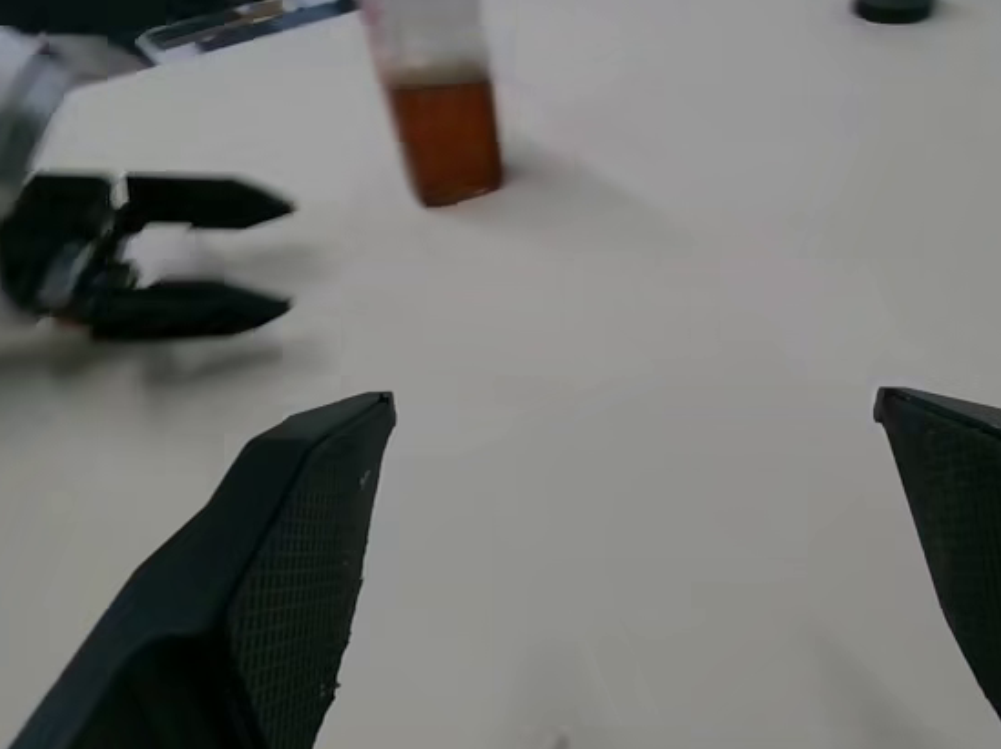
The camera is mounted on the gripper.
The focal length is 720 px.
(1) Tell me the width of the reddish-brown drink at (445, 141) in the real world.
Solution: 5.3 centimetres.
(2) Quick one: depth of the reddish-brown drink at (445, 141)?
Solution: 39.7 centimetres.
